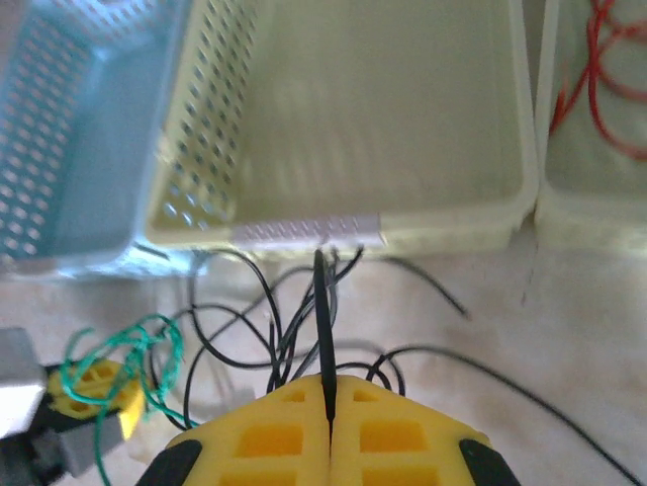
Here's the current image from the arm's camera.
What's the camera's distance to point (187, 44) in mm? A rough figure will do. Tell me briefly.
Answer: Point (187, 44) sits about 272 mm away.
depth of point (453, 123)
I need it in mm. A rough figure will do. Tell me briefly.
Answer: 268 mm from the camera.
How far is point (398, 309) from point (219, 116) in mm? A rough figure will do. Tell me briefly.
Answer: I'd say 192 mm.
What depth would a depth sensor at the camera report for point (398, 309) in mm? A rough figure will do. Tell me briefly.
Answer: I'd say 248 mm.
